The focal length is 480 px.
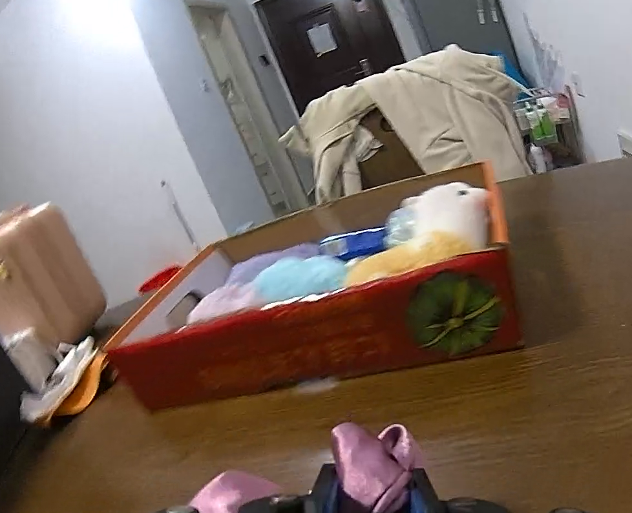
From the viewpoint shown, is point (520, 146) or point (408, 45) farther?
point (408, 45)

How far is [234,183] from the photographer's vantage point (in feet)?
10.823

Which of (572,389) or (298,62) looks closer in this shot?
(572,389)

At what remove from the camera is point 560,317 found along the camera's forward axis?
0.290 m

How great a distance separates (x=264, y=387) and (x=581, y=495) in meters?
0.237

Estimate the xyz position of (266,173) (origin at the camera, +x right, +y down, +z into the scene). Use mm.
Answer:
(-417, -703, 3989)

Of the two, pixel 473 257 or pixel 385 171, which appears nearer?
pixel 473 257

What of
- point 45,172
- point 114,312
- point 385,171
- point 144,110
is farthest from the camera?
point 45,172

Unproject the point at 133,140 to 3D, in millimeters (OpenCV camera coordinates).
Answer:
(-1156, -779, 2858)

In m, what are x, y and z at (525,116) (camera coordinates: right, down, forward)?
(0.785, -0.583, 1.704)

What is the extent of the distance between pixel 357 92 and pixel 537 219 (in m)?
0.782

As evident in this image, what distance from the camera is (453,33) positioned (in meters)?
2.667

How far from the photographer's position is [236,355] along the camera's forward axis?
1.103ft

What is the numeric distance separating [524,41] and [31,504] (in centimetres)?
274.1

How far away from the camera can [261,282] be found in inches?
15.58

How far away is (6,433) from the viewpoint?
1.524 ft

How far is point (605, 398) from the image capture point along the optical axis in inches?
8.21

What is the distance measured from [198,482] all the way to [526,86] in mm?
2799

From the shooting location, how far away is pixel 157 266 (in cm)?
319.3

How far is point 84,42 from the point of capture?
104.18 inches

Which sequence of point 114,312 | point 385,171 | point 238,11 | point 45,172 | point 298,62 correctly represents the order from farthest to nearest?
point 298,62 > point 238,11 > point 45,172 > point 385,171 > point 114,312

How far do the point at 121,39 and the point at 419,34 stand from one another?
1.805 meters

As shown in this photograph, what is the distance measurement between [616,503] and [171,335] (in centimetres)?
31.0
